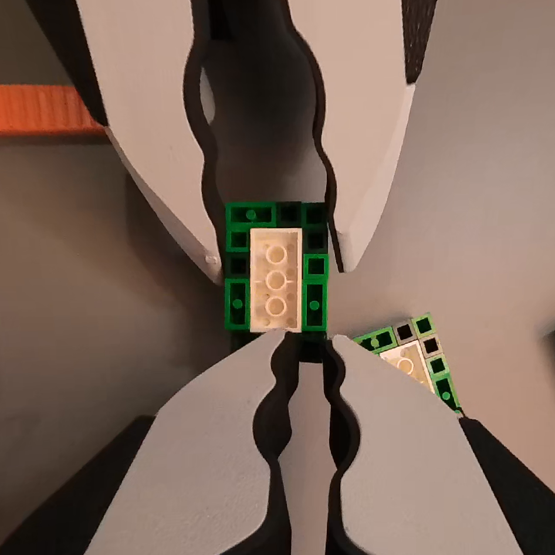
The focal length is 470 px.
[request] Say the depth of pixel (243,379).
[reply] about 104 millimeters
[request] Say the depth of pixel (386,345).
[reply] about 172 millimeters
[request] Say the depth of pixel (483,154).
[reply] about 203 millimeters
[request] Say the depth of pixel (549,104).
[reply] about 208 millimeters
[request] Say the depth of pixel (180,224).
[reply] about 147 millimeters
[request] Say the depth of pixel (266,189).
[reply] about 194 millimeters
